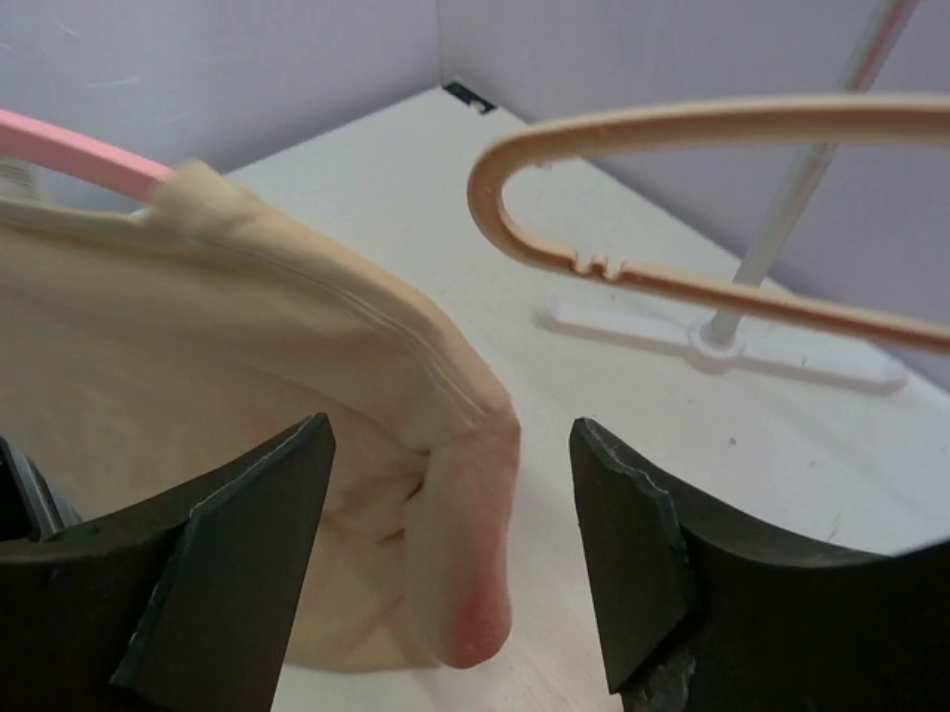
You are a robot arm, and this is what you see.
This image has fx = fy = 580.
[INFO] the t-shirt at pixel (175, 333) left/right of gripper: left
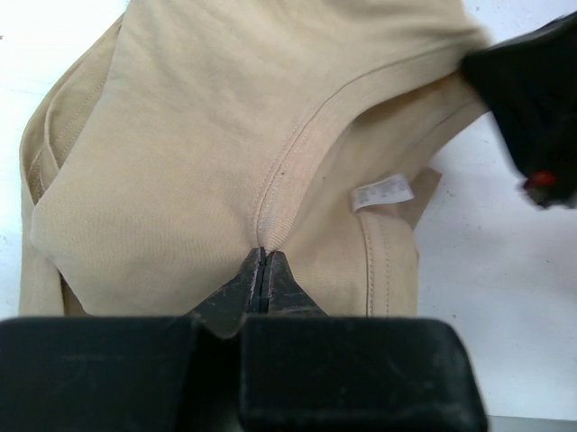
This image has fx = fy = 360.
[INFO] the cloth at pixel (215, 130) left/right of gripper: left
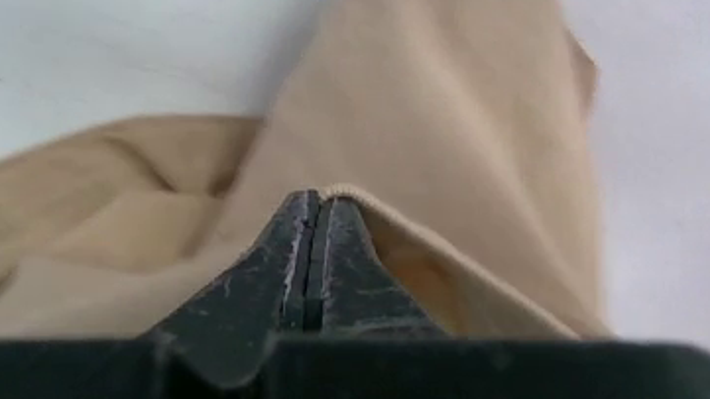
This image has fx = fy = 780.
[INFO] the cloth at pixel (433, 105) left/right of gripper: right
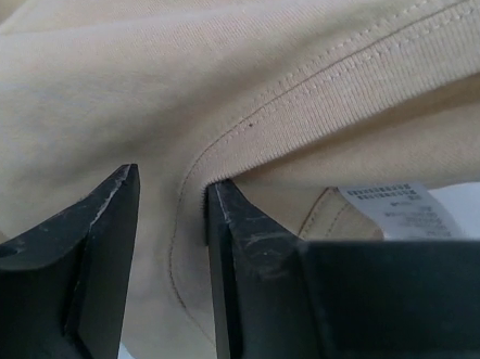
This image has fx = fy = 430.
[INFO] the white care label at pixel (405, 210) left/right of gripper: right
